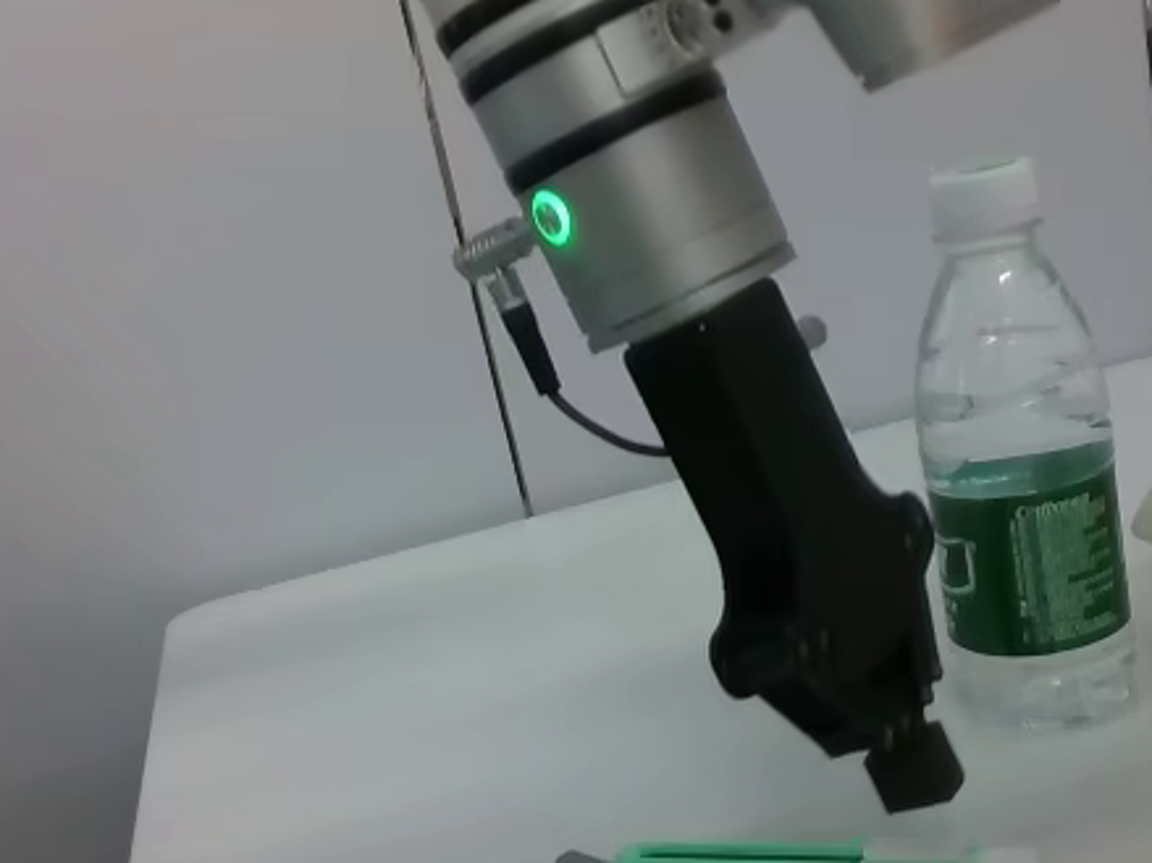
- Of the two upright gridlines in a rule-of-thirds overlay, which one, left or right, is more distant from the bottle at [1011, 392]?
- left
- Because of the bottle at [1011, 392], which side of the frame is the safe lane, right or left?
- left
